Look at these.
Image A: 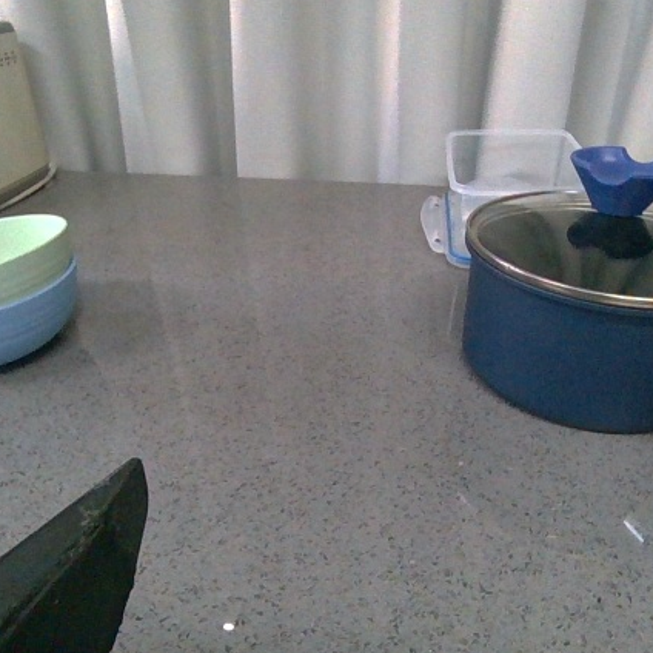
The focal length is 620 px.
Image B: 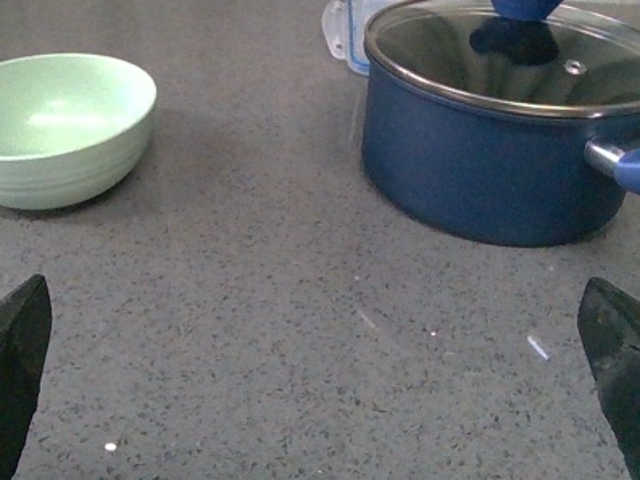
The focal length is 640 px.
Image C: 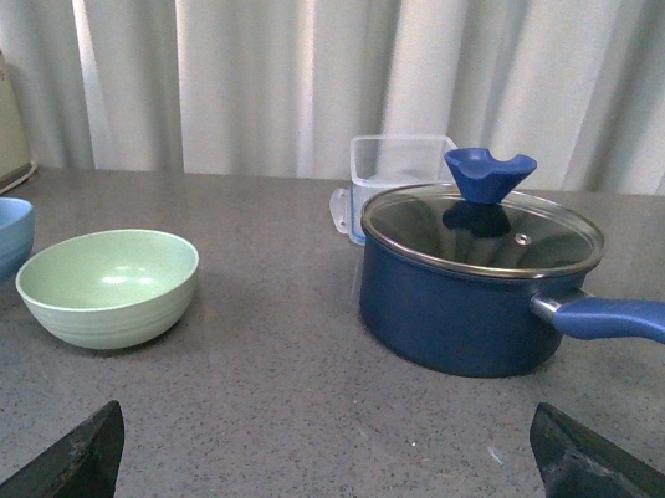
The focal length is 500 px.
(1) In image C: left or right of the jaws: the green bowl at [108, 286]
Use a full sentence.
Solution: Relative to my fingers, the green bowl at [108, 286] is on my left.
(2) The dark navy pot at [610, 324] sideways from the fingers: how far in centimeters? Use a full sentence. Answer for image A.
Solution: The TCP must translate sideways to align with the dark navy pot at [610, 324], by 12.9 centimetres right.
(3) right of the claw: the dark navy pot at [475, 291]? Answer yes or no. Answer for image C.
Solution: Yes.
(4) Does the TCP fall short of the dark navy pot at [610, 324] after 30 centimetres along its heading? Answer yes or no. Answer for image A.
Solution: No.
